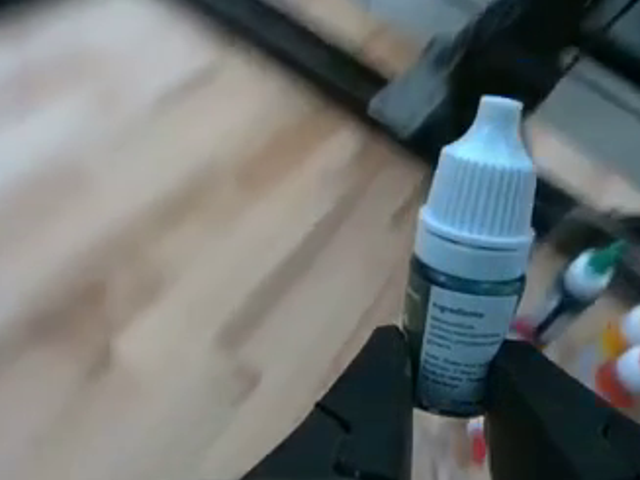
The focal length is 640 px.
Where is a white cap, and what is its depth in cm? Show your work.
Pixel: (476, 236)
Opposite edges: (469, 276), (492, 96)
Size in the image = √((492 - 469)² + (276 - 96)²) = 181 px
Actual size ≈ 2.6 cm
Depth = focal length · actual size / size in the image = 640 · 2.6 / 181 = 9.2 cm
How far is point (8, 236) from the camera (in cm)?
40.8
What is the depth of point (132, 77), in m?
0.54
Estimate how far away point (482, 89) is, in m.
0.53
